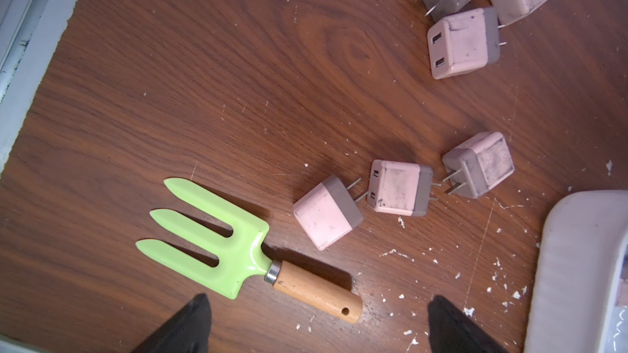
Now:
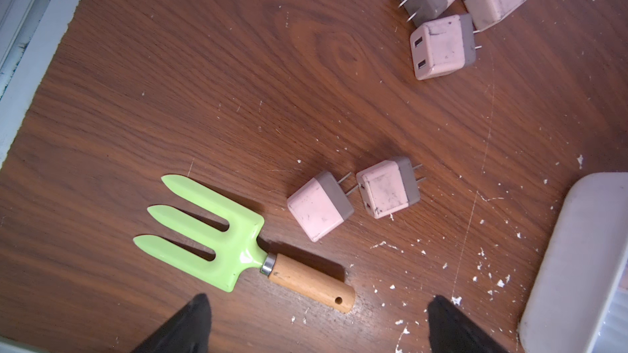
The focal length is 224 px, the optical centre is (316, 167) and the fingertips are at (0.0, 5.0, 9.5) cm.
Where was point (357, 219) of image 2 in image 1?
[366, 226]
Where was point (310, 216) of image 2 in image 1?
[317, 224]
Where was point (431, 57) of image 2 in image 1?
[451, 55]
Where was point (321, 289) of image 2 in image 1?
[328, 299]
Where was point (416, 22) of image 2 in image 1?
[435, 16]
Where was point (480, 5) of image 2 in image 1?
out of view
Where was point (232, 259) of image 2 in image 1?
[236, 266]
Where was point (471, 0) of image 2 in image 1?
out of view
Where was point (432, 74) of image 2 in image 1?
[451, 73]
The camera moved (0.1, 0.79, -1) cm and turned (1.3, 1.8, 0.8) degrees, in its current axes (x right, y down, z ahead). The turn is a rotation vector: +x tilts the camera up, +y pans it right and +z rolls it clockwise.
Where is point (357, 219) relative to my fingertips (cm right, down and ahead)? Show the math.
Match in image 1: (366, 226)
Lens distortion: small
Corrected for the turn = (366, 226) rotated by (-1.3, -1.8, -0.8) degrees = (360, 230)
Disparity in y = 230 - 219 = 11 px
Pixels from centre = 230 - 167 = 63 px
Depth = (focal length * move down - pixels from centre * move ahead) / disparity = (224 * 0.79 - 63 * (-1)) / 11 = (176.96 - (-63)) / 11 = 239.96 / 11 = 21.8 cm
Right of the camera: about 4.0 cm
Down from the camera: about 4.7 cm
From the fingertips = (right, down, depth) - fingertips = (4.0, 4.7, 21.8) - (0.0, 5.0, 9.5) = (4.0, -0.3, 12.3) cm
Between the fingers? no
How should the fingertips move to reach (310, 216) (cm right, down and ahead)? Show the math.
Match in image 1: (317, 224)
Lens distortion: small
Corrected for the turn = (317, 224) rotated by (-1.3, -1.8, -0.8) degrees = (311, 229)
Disparity in y = 229 - 216 = 13 px
Pixels from centre = 229 - 167 = 62 px
Depth = (focal length * move down - pixels from centre * move ahead) / disparity = (224 * 0.79 - 62 * (-1)) / 13 = (176.96 - (-62)) / 13 = 238.96 / 13 = 18.4 cm
Right of the camera: about -0.5 cm
Down from the camera: about 3.8 cm
From the fingertips = (right, down, depth) - fingertips = (-0.5, 3.8, 18.4) - (0.0, 5.0, 9.5) = (-0.5, -1.2, 8.9) cm
Between the fingers? no
